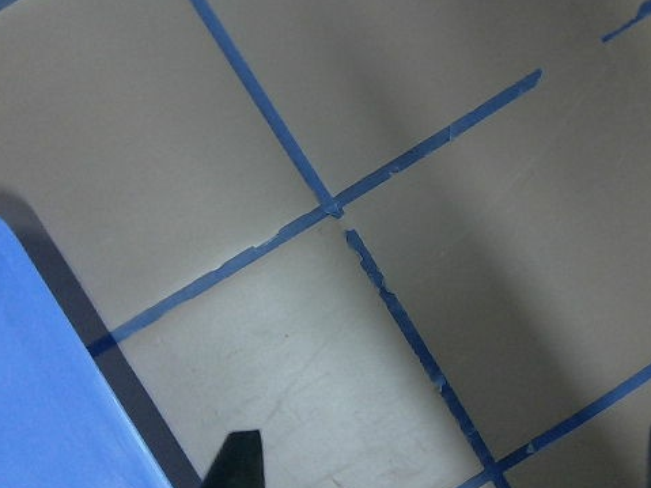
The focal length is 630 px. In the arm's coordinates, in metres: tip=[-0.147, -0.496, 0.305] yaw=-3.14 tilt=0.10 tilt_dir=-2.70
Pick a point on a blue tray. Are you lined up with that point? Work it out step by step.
Blue tray: at (59, 464)
Spot straight below the gripper: (382, 265)
Offset right in the image ≈ -0.234 m
Offset up in the image ≈ -0.139 m
Image right, in the arm's axes = (cos(yaw), sin(yaw)) = (cos(-3.14), sin(-3.14)) = (-1.000, -0.002)
Image up, in the arm's axes = (-sin(yaw), cos(yaw)) = (0.002, -1.000)
Move = offset right × image right + offset up × image up = -0.234 × (-1.000, -0.002) + (-0.139) × (0.002, -1.000) = (0.234, 0.139) m
Target = tip + move = (-0.147, -0.496) + (0.234, 0.139) = (0.087, -0.357) m
Length of the move = √(0.234² + 0.139²) = 0.272 m
Lined up (within 0.02 m)? 0.272 ≥ 0.02, so no
